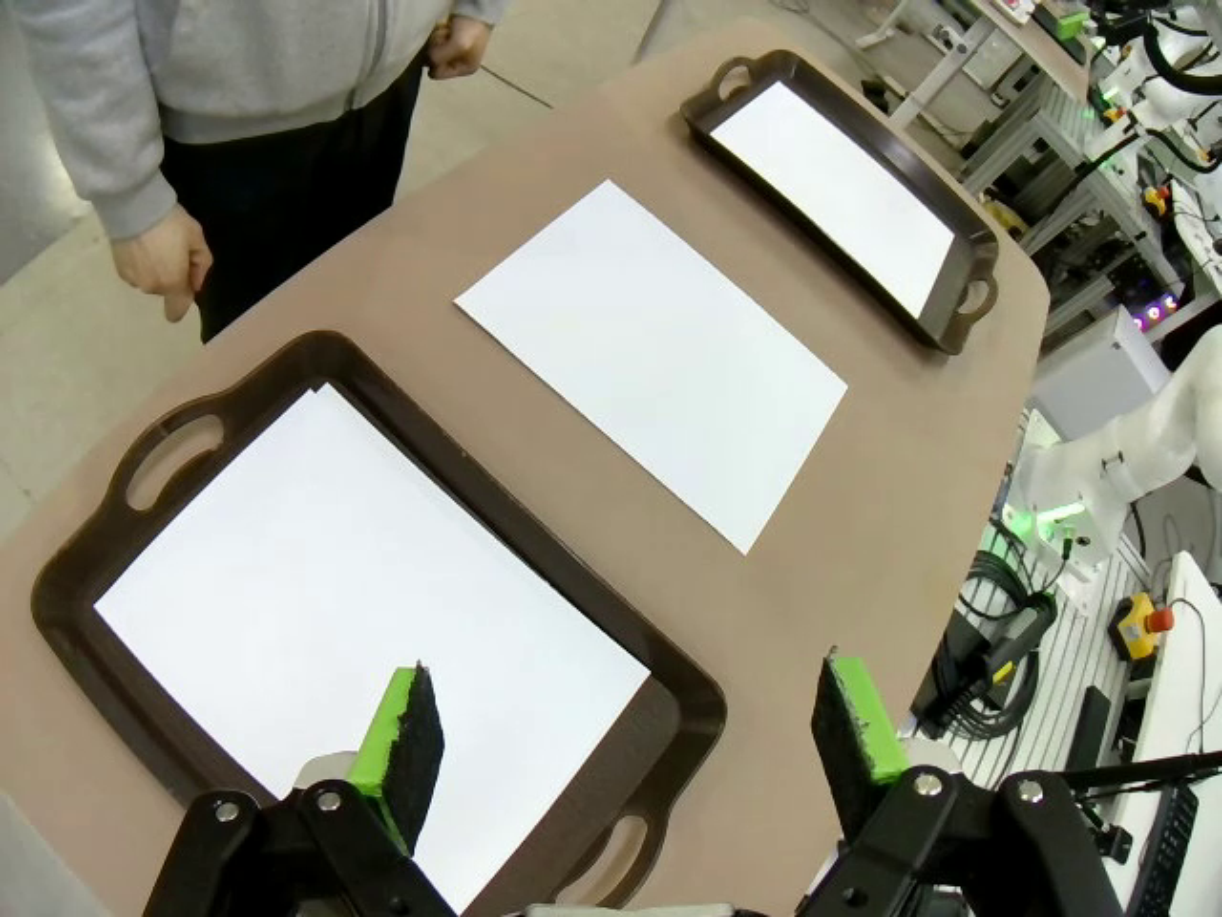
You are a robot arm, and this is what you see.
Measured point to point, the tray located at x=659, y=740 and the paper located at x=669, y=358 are 0.296m apart.
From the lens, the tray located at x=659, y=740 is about 0.438m away.
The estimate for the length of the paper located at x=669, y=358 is 0.293m.
